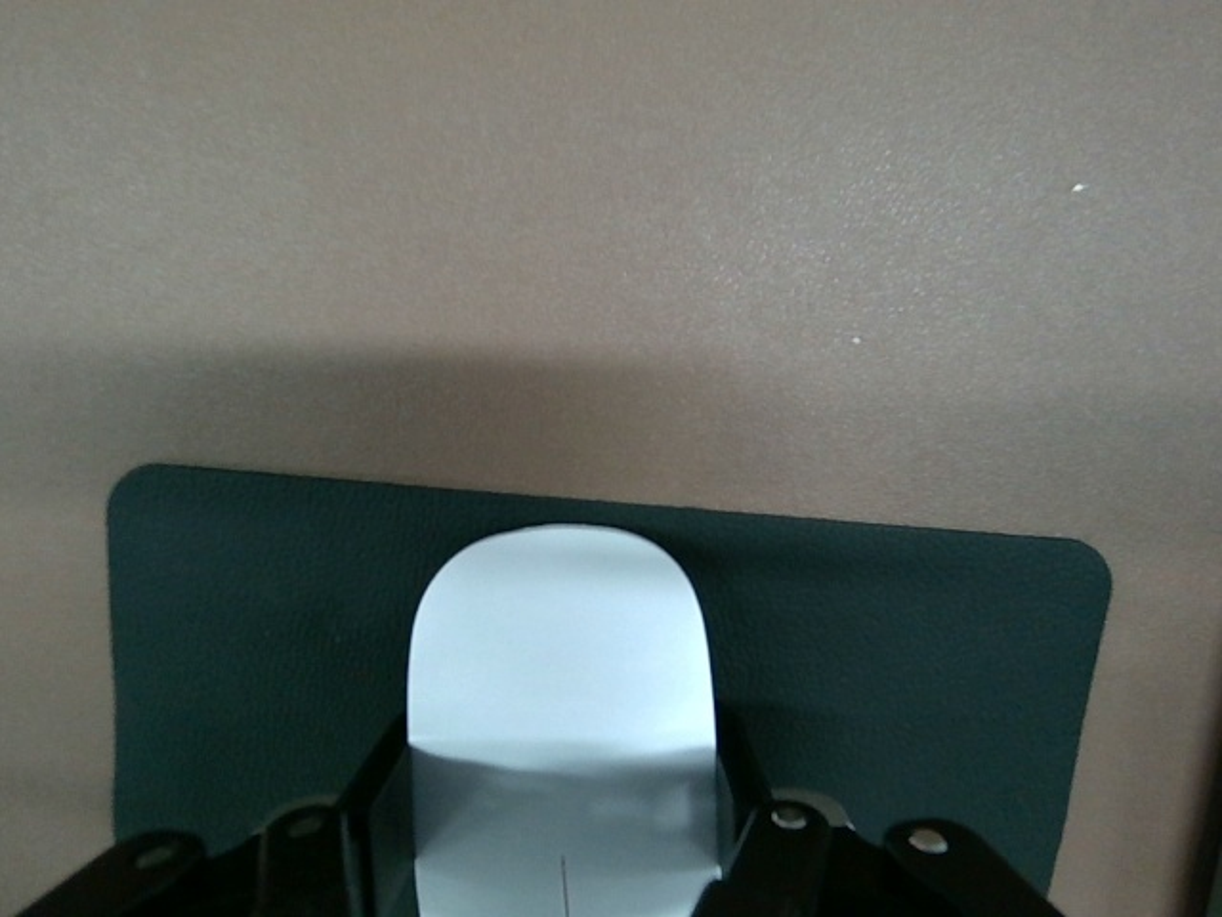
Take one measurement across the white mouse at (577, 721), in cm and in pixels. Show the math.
Physical size ≈ 5.6 cm
Edge pixels: (407, 721), (715, 721)
Size in pixels = 715 - 407 = 308 px
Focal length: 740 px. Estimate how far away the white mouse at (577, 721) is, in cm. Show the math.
Depth = focal length · physical size / size in pixels = 740 · 5.6 / 308 = 13.5 cm
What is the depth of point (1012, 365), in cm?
14.3
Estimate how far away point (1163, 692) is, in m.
0.157
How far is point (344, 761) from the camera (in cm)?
16.0
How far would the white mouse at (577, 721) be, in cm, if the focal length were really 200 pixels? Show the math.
Depth = focal length · physical size / size in pixels = 200 · 5.6 / 308 = 3.6 cm
